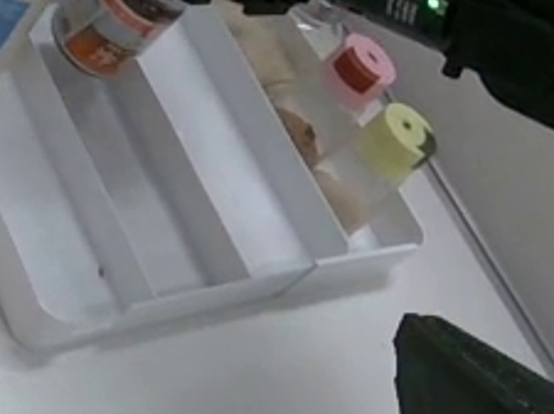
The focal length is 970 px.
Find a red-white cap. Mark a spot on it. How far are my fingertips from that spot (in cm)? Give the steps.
Where the fingertips would meet: at (121, 333), depth ~ 14.9 cm
Red-white cap: at (358, 72), depth ~ 68.0 cm
Forward = object depth - fingertip depth = 68.0 - 14.9 = 53.1 cm
Right of the fingertips ~ 14.6 cm
Down from the fingertips ~ -12.6 cm
Total distance = sqrt(forward**2 + right**2 + down**2) = sqrt(53.1**2 + 14.6**2 + (-12.6)**2) = 56.5 cm
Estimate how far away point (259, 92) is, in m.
0.73
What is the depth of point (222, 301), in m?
0.62
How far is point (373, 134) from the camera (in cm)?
66.6
